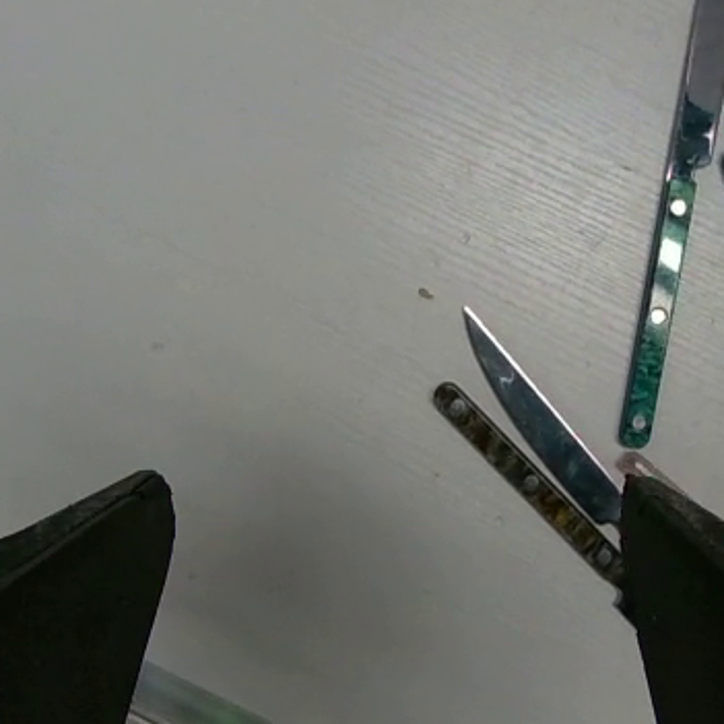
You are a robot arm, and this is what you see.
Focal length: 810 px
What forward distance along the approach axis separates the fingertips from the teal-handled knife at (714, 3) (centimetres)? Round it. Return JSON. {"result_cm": 26}
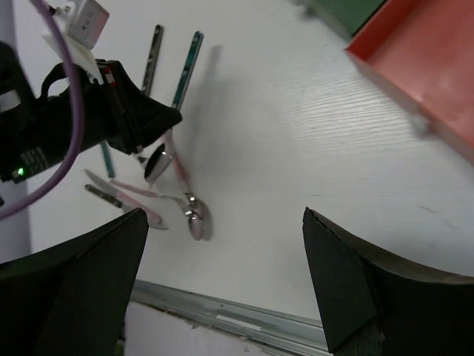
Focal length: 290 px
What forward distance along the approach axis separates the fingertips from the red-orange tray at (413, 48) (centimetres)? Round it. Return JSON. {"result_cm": 21}
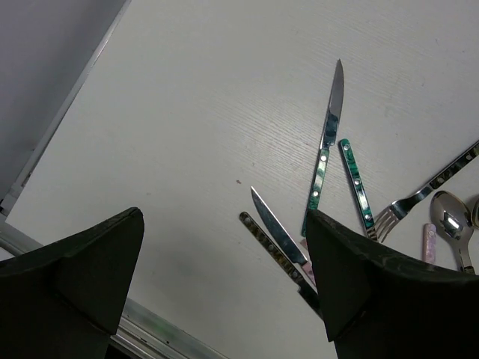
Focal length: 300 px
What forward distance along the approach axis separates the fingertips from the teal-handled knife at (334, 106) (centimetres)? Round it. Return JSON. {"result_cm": 24}
